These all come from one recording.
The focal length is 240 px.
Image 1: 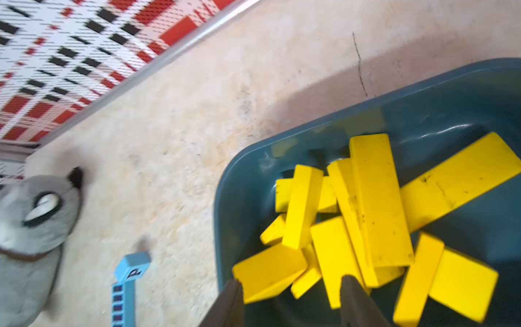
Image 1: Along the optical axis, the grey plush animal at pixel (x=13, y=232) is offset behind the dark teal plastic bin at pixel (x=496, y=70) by twenty-seven centimetres.
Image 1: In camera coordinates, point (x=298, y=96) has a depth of twenty-six centimetres.
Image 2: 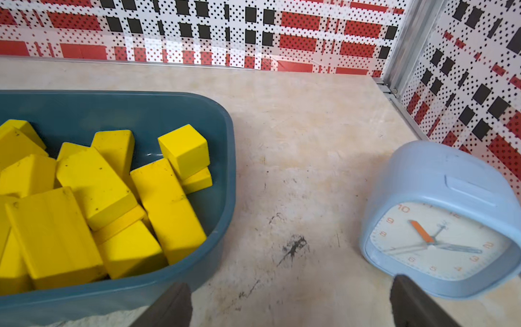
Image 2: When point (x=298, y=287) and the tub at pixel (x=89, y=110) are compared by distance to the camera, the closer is point (x=298, y=287).
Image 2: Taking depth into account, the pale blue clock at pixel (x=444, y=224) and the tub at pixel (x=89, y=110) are twenty-nine centimetres apart.
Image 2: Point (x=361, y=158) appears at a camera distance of twenty-nine centimetres.
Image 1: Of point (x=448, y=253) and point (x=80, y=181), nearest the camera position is point (x=448, y=253).
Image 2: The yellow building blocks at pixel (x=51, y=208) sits seventeen centimetres from the camera.
